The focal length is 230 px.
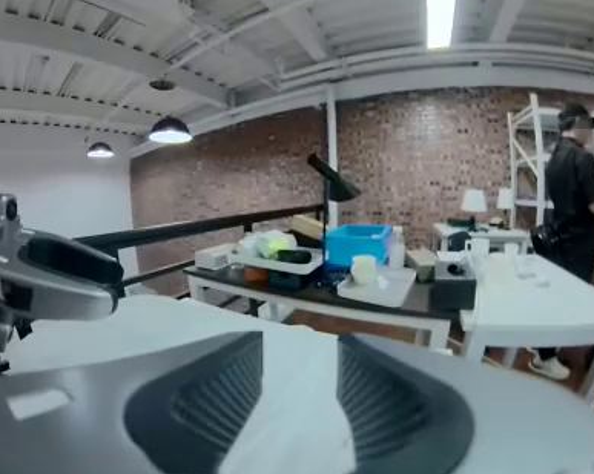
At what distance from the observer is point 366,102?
259.9 cm

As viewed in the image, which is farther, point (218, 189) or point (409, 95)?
point (218, 189)

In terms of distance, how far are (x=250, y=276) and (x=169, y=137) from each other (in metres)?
2.497

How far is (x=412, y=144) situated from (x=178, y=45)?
3.038 m

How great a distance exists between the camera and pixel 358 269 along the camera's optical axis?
81.2 cm

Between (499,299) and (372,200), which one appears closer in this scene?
(499,299)

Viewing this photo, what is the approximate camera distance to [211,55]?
238.7 cm

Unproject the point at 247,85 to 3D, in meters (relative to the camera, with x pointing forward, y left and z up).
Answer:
(3.299, 0.808, 2.486)

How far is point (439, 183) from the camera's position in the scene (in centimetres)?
236.7

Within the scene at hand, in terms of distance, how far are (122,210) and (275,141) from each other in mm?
4814

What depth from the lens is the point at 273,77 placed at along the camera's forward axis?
110.98 inches

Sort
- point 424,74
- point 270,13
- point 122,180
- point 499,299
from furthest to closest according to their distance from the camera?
point 122,180
point 424,74
point 270,13
point 499,299

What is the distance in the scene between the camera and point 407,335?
5.427 ft

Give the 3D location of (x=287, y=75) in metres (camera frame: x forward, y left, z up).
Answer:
(2.455, 0.111, 1.970)

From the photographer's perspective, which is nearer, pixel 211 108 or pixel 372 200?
pixel 372 200

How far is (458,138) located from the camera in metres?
2.184

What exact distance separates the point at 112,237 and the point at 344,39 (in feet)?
9.796

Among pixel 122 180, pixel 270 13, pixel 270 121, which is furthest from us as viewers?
pixel 122 180

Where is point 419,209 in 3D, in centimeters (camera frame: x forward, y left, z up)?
(251.7, -144.3, 31.3)

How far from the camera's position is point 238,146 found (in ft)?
11.802

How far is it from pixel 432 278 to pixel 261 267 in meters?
0.676

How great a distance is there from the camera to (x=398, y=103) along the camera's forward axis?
242.5cm

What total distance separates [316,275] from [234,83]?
143.68 inches
